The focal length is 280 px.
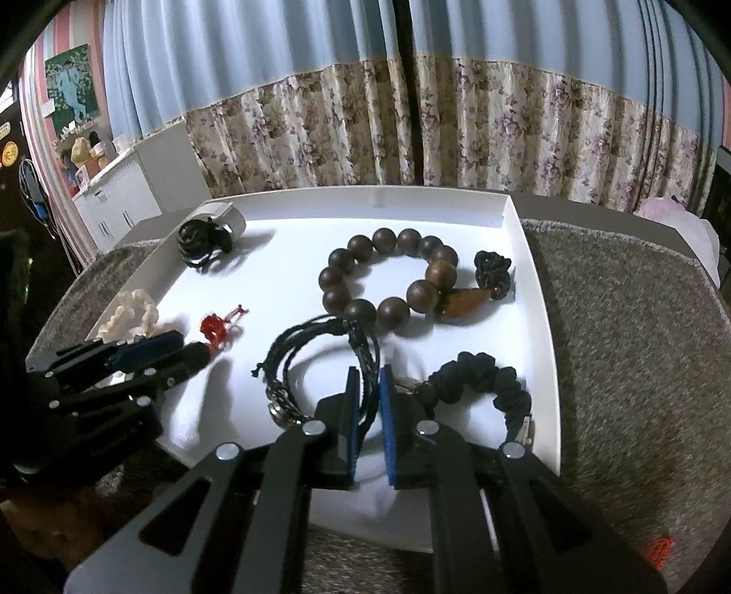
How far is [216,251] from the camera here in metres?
0.26

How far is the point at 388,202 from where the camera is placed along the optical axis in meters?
0.24

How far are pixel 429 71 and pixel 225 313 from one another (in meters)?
1.22

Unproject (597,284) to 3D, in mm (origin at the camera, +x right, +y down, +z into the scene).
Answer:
(186, -13, 172)

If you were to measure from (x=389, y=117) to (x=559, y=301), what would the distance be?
4.037 feet

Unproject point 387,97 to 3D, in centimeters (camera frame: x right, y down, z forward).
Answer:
(9.1, -89.8, 100.8)

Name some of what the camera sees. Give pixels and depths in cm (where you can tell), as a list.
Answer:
- dark scrunchie [484, 379]: 12.0 cm
- black cord bracelet [320, 366]
- wooden bead bracelet [389, 279]

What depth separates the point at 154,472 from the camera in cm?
10.8

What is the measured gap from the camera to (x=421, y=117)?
40.50 inches

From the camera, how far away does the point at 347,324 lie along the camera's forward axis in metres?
0.15

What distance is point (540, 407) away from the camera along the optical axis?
0.10m

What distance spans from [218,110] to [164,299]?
1.49 meters

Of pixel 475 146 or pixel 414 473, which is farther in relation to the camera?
pixel 475 146

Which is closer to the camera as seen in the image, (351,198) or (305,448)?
(305,448)

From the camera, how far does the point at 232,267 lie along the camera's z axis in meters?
0.24

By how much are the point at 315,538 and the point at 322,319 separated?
5.14 inches

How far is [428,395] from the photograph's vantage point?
120 millimetres
